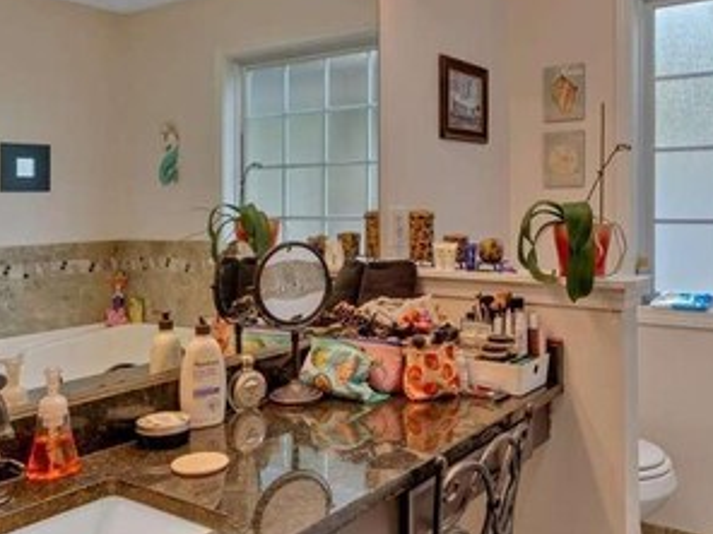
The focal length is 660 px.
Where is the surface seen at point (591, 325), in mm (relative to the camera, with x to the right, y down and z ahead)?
(642, 157, 1737)

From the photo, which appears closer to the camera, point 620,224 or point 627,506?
point 627,506

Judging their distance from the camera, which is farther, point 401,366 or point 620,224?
point 620,224

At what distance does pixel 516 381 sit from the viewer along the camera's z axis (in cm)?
167

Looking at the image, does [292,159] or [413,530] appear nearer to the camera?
[413,530]

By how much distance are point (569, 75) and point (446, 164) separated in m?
0.72

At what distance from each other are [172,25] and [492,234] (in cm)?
160

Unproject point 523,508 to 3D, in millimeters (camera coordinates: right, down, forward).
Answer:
(498, 696, 1941)

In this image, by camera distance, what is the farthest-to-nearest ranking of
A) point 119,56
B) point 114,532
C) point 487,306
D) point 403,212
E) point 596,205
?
1. point 596,205
2. point 403,212
3. point 487,306
4. point 119,56
5. point 114,532

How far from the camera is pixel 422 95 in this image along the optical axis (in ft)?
7.48

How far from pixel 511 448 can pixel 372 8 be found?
1393 mm

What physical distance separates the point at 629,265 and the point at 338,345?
140cm

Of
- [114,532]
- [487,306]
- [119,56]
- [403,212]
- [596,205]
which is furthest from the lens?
[596,205]

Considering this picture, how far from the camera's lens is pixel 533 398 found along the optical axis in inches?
66.2

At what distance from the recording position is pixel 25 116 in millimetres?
1378

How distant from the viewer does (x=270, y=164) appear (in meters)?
1.89

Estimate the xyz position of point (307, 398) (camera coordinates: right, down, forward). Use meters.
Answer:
(-0.11, 0.32, 1.71)

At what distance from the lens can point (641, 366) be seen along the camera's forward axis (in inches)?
101

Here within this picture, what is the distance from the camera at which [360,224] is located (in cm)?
209

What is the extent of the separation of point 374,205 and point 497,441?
0.90 metres

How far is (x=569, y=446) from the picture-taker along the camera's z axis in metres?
1.83

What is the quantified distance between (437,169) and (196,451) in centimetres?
136

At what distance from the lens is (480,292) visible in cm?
192
